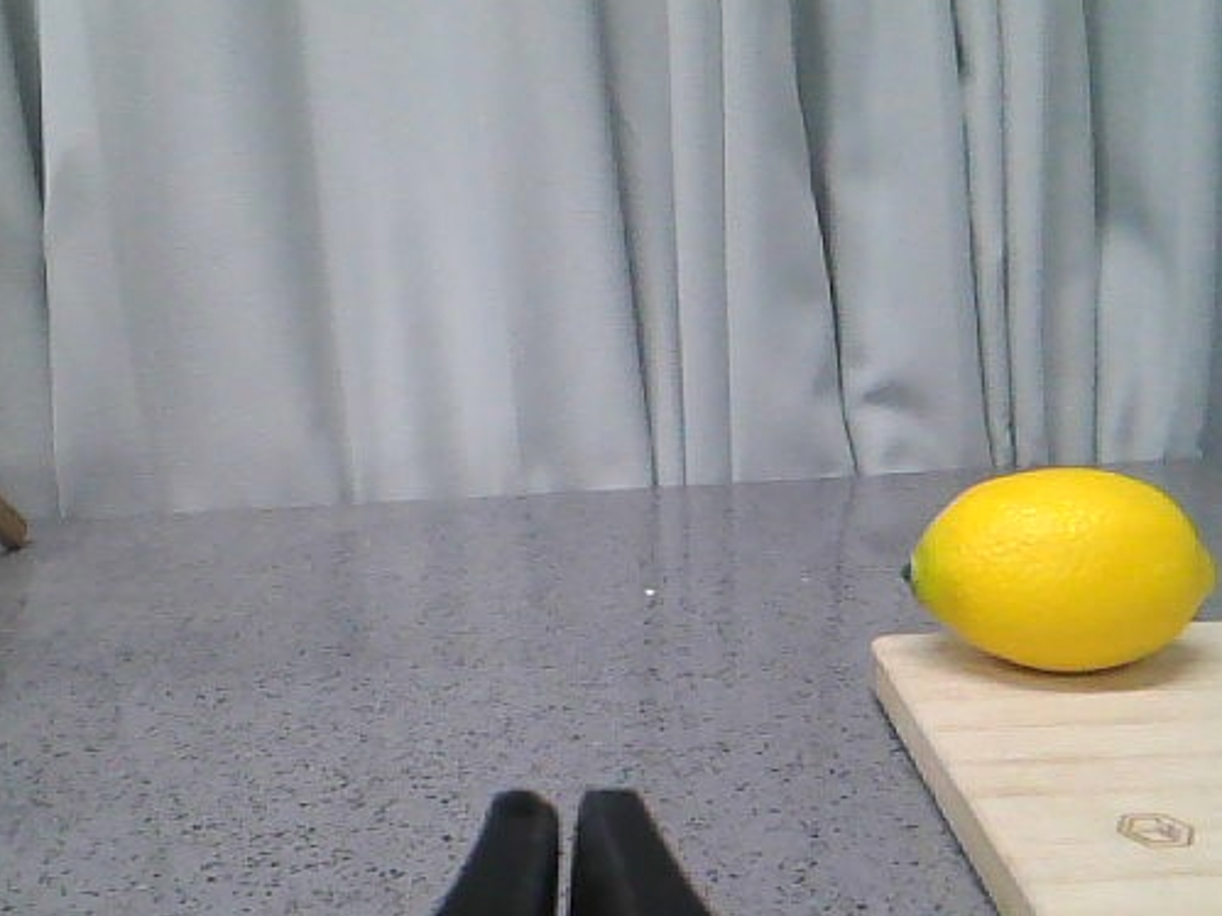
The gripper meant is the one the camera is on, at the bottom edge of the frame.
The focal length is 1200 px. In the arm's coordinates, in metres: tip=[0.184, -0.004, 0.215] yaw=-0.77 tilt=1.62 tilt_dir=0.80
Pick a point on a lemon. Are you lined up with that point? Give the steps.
Lemon: pixel (1061, 571)
Spot straight below the gripper: below the image
Error right in the image ~ 0.152 m
Error up in the image ~ 0.242 m
Image right, in the arm's axes = (cos(yaw), sin(yaw)) = (cos(-0.77), sin(-0.77)) = (0.718, -0.696)
Image up, in the arm's axes = (-sin(yaw), cos(yaw)) = (0.696, 0.718)
Move = error right * image right + error up * image up = 0.152 * (0.718, -0.696) + 0.242 * (0.696, 0.718) = (0.278, 0.068) m
New position = tip + move = (0.184, -0.004) + (0.278, 0.068) = (0.462, 0.064) m
Distance to move = sqrt(0.278**2 + 0.068**2) = 0.286 m
Lined up (within 0.02 m)? 0.286 >= 0.02, so no
